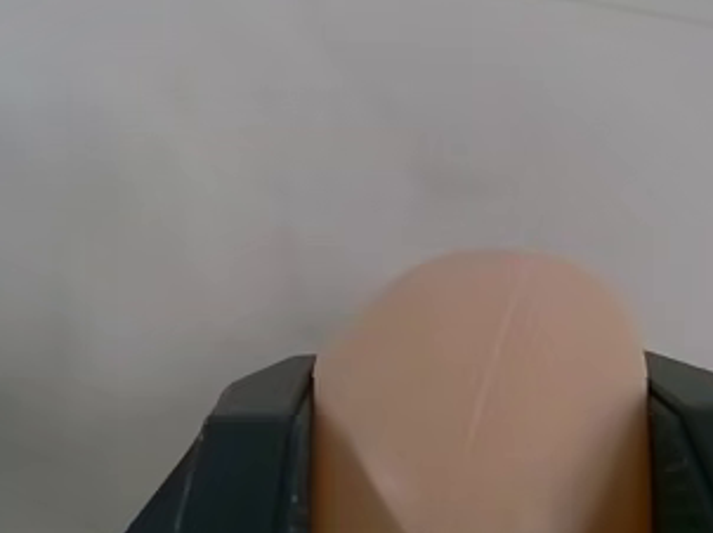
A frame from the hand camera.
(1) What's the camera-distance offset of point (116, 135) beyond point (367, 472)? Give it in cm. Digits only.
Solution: 7.6
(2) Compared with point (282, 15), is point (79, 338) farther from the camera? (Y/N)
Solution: N
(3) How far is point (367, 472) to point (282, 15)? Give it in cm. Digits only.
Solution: 12.0
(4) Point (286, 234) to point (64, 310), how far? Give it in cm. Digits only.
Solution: 3.4
